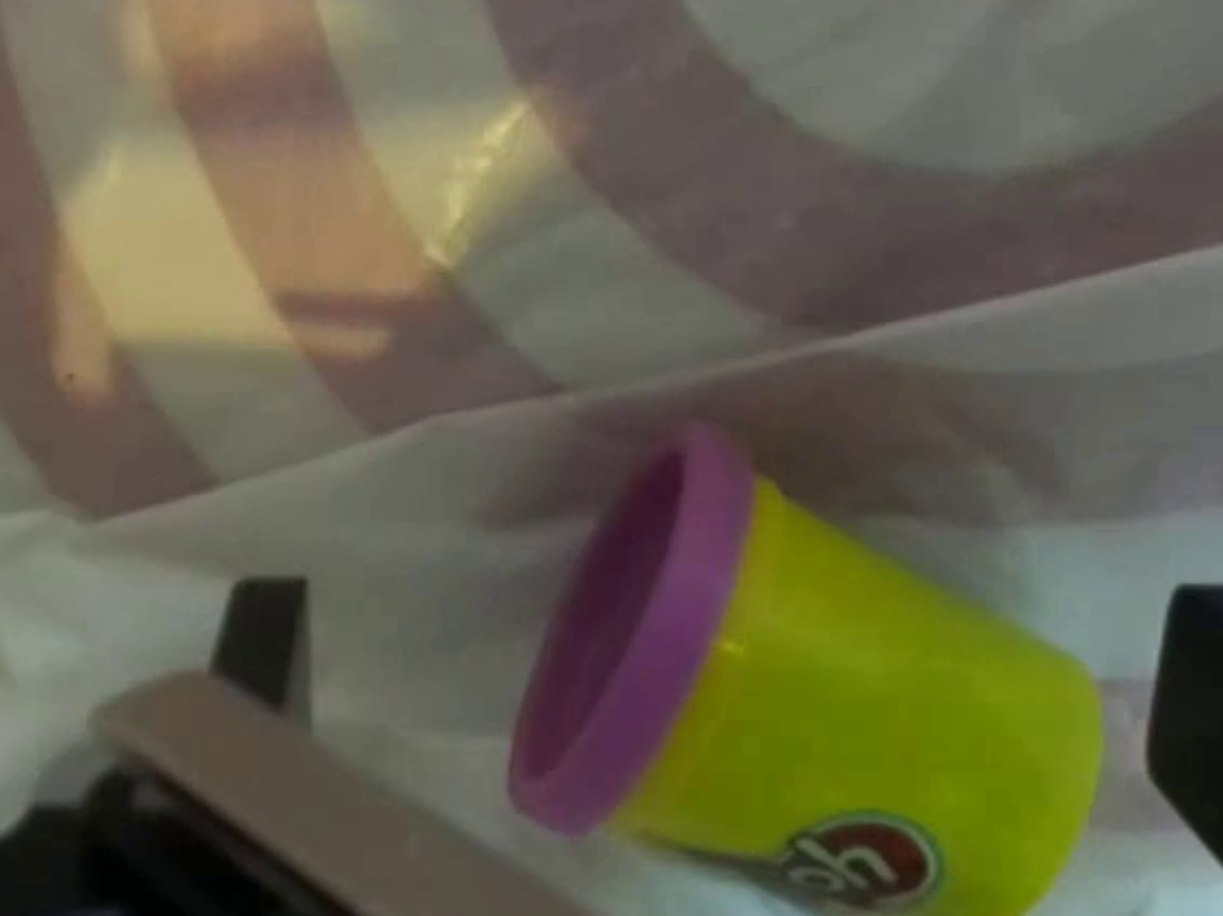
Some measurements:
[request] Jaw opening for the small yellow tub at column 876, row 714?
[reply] Roughly 42 millimetres
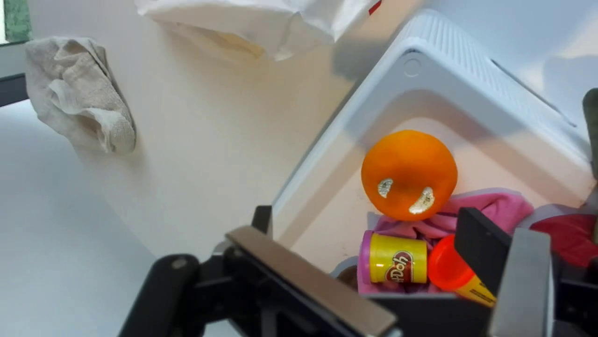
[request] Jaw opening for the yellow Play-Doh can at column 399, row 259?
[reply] Roughly 50 millimetres
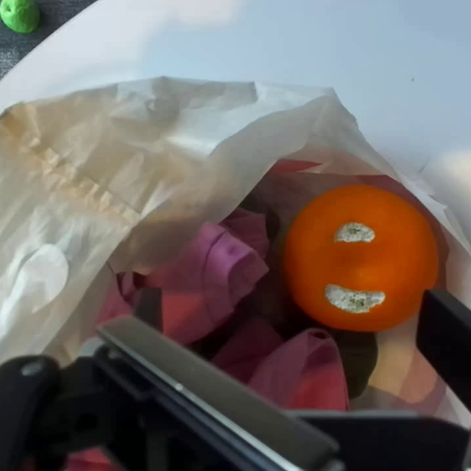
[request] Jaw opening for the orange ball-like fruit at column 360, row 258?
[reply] Roughly 73 millimetres
